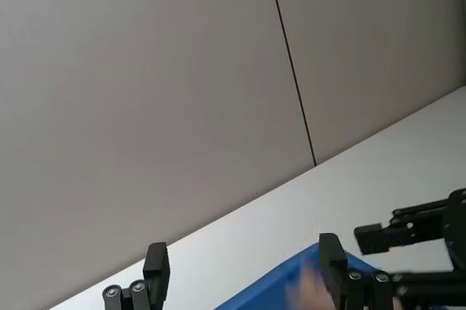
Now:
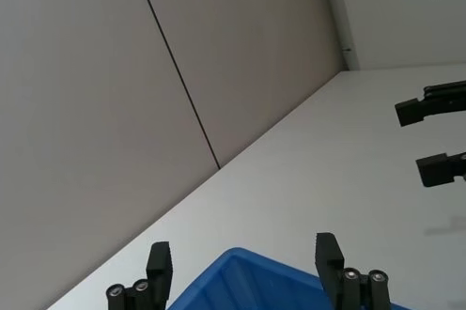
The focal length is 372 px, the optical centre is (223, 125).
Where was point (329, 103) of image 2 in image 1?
[444, 118]
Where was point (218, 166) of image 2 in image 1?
[314, 163]
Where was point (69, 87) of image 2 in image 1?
[193, 69]
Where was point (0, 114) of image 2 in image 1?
[135, 85]
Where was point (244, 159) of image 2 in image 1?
[342, 160]
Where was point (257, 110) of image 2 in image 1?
[364, 114]
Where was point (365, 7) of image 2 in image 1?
out of view
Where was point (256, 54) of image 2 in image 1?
[372, 58]
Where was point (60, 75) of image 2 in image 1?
[187, 58]
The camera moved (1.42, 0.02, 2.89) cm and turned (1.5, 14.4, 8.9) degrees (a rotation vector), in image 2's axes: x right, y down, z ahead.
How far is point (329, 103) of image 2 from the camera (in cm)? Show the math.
Match in image 1: (444, 118)
Lens distortion: small
Without the rotation = (444, 118) rotated by (-1.5, -14.4, -8.9) degrees = (330, 104)
Parallax in x = 330 - 329 = 1 px, too small to triangulate
Estimated depth ≈ 75.9 cm
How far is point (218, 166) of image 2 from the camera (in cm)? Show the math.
Match in image 1: (314, 163)
Lens distortion: small
Without the rotation = (314, 163) rotated by (-1.5, -14.4, -8.9) degrees = (225, 165)
Parallax in x = 225 - 218 = 7 px, too small to triangulate
Estimated depth ≈ 64.7 cm
